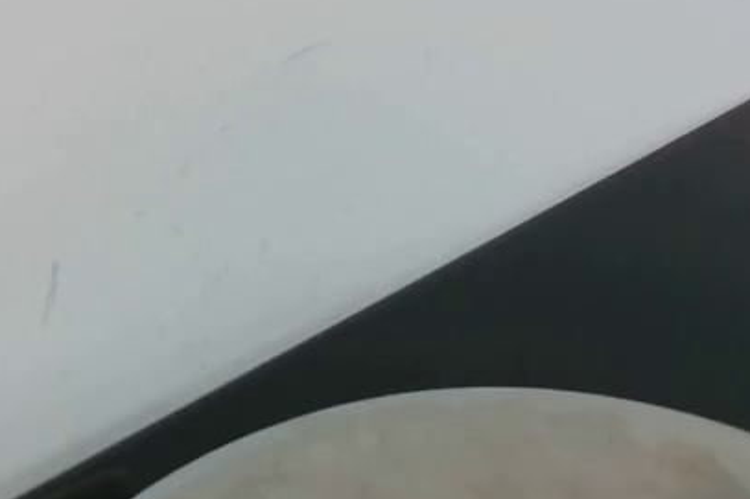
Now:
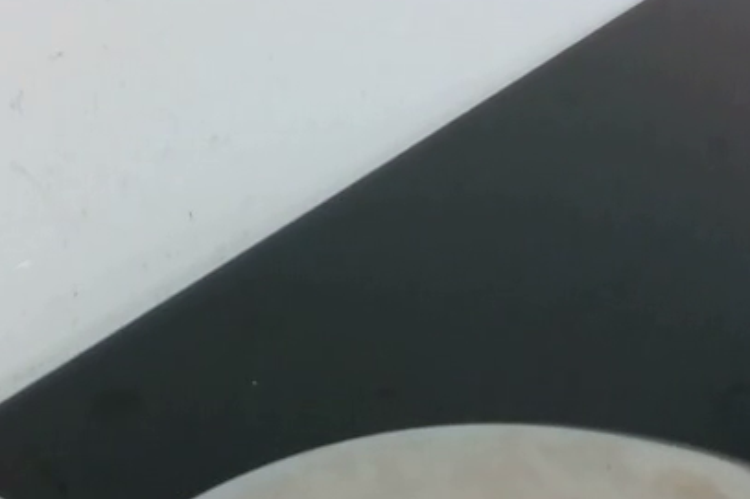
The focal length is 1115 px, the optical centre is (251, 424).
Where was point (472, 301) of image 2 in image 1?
[573, 376]
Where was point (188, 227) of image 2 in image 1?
[313, 287]
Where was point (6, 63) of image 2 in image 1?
[176, 136]
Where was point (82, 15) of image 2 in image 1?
[245, 97]
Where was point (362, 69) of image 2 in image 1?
[484, 153]
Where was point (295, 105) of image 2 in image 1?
[421, 183]
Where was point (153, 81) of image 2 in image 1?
[299, 157]
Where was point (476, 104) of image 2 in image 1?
[584, 188]
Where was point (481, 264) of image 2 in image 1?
[583, 342]
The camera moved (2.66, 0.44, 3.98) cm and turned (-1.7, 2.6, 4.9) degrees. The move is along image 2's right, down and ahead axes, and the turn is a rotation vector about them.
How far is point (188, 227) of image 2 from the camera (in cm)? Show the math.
Same point in image 1: (313, 287)
Lens distortion: small
Corrected for the turn = (313, 287) rotated by (1.7, -2.6, -4.9) degrees = (249, 251)
Disparity in x = 249 - 188 = 61 px
Pixels from centre = 249 - 251 = -2 px
Depth = (focal length · move right - pixels from centre · move ahead) / disparity = (1115 · 2.66 - (-2) · 3.98) / 61 = (2965.9 - (-7.96)) / 61 = 2973.86 / 61 = 48.8 cm
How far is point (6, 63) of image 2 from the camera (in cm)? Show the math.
Same point in image 1: (176, 136)
Lens distortion: small
Corrected for the turn = (176, 136) rotated by (1.7, -2.6, -4.9) degrees = (98, 109)
Disparity in x = 98 - 6 = 92 px
Pixels from centre = 98 - 251 = -153 px
Depth = (focal length · move right - pixels from centre · move ahead) / disparity = (1115 · 2.66 - (-153) · 3.98) / 92 = (2965.9 - (-608.94)) / 92 = 3574.84 / 92 = 38.9 cm
